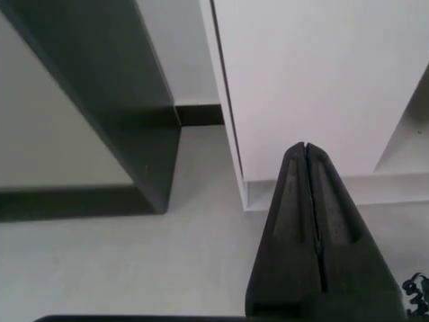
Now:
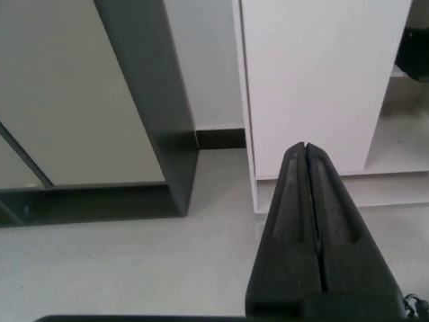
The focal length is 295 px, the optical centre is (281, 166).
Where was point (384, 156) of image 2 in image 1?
[400, 151]
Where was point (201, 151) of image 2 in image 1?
[183, 129]
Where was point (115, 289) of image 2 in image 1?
[87, 301]
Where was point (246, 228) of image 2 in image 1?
[235, 228]
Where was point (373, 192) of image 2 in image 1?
[382, 186]
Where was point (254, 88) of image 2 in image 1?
[237, 81]
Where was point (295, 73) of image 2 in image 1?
[294, 62]
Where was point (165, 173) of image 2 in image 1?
[133, 174]
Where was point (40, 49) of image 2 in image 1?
out of view
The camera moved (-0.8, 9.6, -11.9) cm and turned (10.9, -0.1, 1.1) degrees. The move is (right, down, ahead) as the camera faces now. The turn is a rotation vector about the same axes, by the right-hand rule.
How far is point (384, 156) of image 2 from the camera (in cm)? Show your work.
In image 1: (400, 151)
Lens distortion: small
Corrected for the turn = (400, 151) rotated by (-10.9, 0.1, -1.1) degrees = (402, 205)
Parallax in y = 205 - 156 = 49 px
Pixels from centre = 205 - 166 = 39 px
Depth = (focal length · move down - pixels from centre · move ahead) / parallax = (295 · 9.6 - 39 · (-11.9)) / 49 = (2832 - (-464.1)) / 49 = 3296.1 / 49 = 67.3 cm
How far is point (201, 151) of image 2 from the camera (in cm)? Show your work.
In image 1: (183, 129)
Lens distortion: small
Corrected for the turn = (183, 129) rotated by (-10.9, 0.1, -1.1) degrees = (184, 187)
Parallax in y = 187 - 151 = 36 px
Pixels from centre = 187 - 166 = 21 px
Depth = (focal length · move down - pixels from centre · move ahead) / parallax = (295 · 9.6 - 21 · (-11.9)) / 36 = (2832 - (-249.9)) / 36 = 3081.9 / 36 = 85.6 cm
